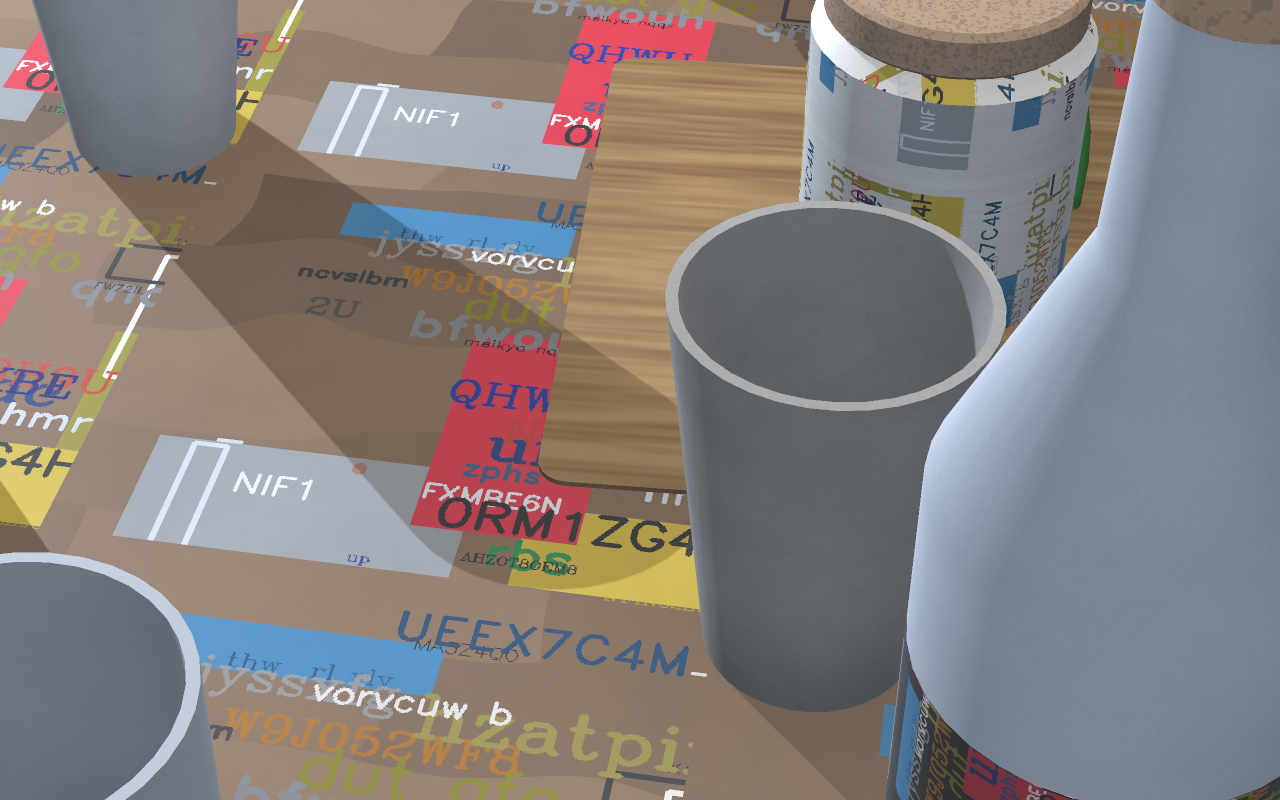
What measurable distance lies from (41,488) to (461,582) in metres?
0.125

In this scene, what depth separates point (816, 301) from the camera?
2.015 feet

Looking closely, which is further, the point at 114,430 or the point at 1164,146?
the point at 114,430

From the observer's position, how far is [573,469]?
2.260 feet

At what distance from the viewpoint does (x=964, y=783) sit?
42.1 cm

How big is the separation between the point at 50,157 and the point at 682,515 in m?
0.268

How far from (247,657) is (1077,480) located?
0.312 m

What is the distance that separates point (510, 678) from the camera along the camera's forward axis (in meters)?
0.630

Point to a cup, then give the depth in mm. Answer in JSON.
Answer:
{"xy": [817, 469], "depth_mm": 555}

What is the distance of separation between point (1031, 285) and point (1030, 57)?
0.082 m

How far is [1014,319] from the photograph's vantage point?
0.730m

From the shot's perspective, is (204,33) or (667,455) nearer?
(667,455)

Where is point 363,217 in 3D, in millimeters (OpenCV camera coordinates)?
(-89, -59, 782)

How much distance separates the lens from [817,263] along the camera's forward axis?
60.8 cm

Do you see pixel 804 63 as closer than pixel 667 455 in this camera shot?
No

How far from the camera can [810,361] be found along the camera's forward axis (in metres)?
0.624

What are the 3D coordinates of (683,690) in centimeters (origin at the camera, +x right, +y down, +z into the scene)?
(1.1, 7.5, 62.7)

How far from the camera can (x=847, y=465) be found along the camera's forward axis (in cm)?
55.4
